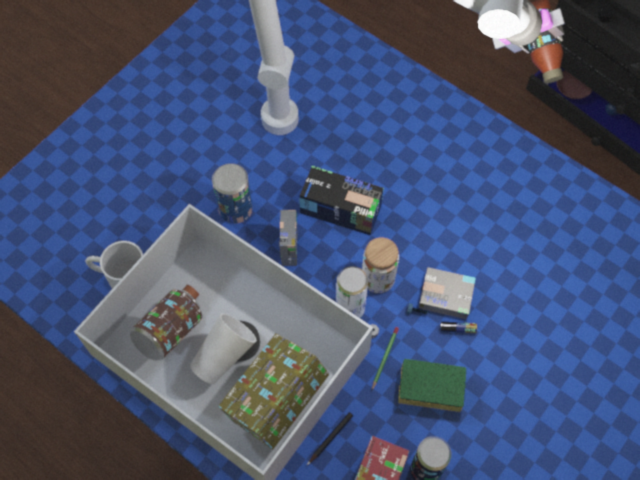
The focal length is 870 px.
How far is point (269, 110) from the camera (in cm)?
173.2
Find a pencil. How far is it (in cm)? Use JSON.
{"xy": [331, 437], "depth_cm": 148.5}
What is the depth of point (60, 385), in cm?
226.5
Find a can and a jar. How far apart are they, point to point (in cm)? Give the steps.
Can: at (232, 193), depth ≈ 157.1 cm
Jar: at (380, 264), depth ≈ 151.0 cm
Offset across the image ≈ 29.2 cm
Depth offset = 157.1 − 151.0 = 6.1 cm
Total distance = √(offset across the image² + depth offset²) = √(29.2² + 6.1²) = 29.8 cm
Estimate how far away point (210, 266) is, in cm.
163.5
